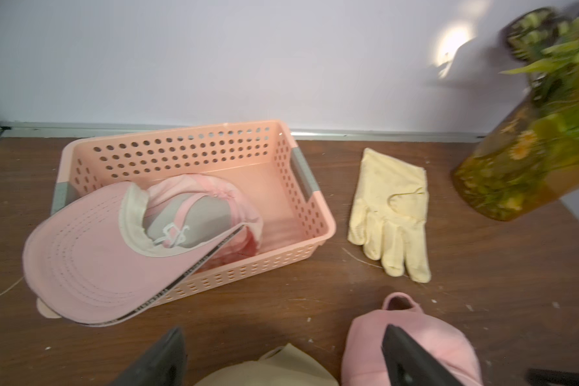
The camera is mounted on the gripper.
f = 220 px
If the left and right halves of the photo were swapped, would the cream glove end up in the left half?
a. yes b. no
a
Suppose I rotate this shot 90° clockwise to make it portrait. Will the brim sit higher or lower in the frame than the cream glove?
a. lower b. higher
b
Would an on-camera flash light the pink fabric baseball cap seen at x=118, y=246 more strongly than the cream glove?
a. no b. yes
b
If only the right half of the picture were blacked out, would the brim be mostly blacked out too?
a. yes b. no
b
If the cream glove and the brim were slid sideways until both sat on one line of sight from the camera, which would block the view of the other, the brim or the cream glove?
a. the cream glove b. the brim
b
